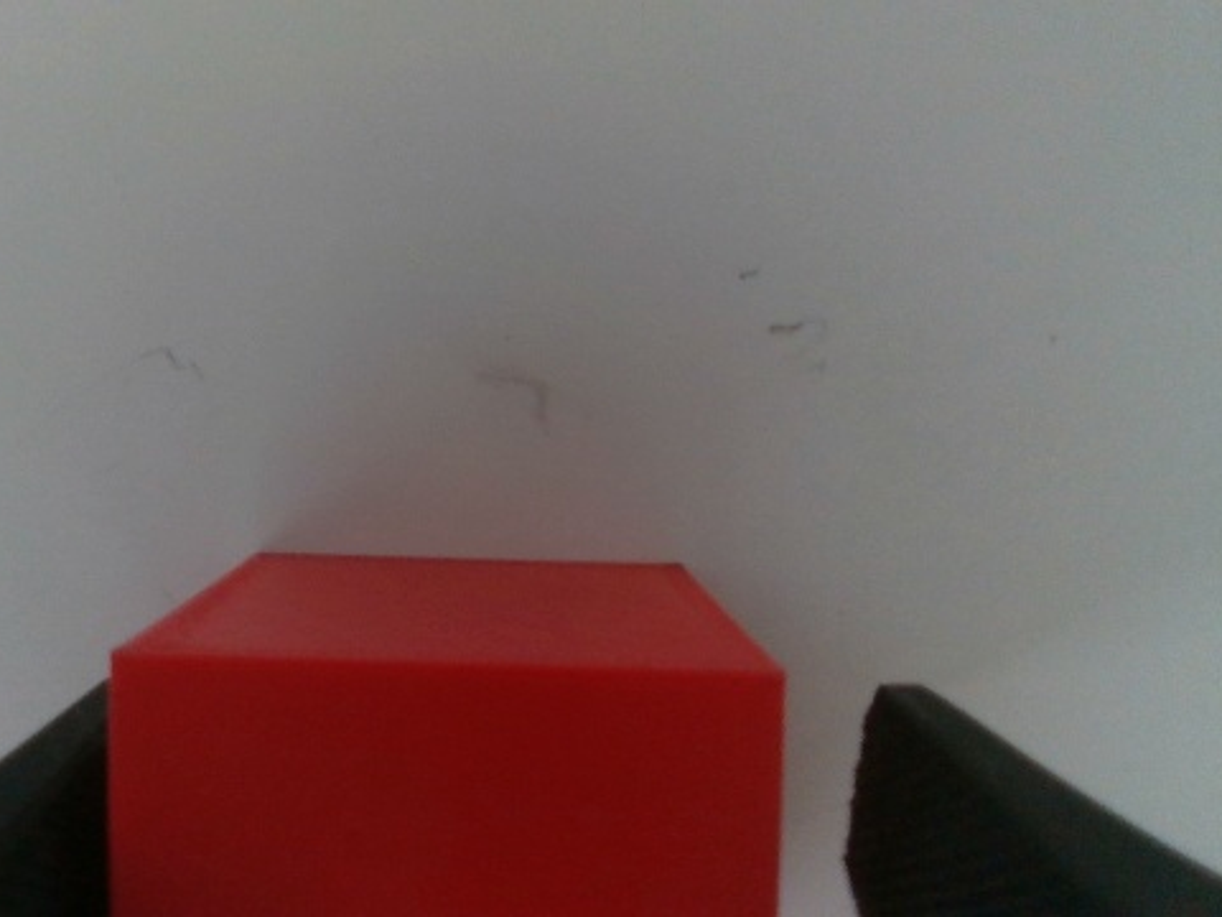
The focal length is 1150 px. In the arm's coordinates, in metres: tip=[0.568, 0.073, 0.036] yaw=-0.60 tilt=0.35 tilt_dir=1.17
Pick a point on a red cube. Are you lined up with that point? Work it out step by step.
Red cube: pixel (428, 737)
Where the gripper would land: (512, 763)
Error right in the picture ≈ -0.006 m
Error up in the picture ≈ 0.009 m
Picture right, in the arm's axes = (cos(yaw), sin(yaw)) = (cos(-0.60), sin(-0.60)) = (0.825, -0.565)
Picture up, in the arm's axes = (-sin(yaw), cos(yaw)) = (0.565, 0.825)
Move = error right · picture right + error up · picture up = -0.006 · (0.825, -0.565) + 0.009 · (0.565, 0.825) = (0.000, 0.011) m
Target = tip + move = (0.568, 0.073) + (0.000, 0.011) = (0.568, 0.084) m
Length of the move = √(0.000² + 0.011²) = 0.011 m
Lined up (within 0.02 m)? 0.011 < 0.02, so yes
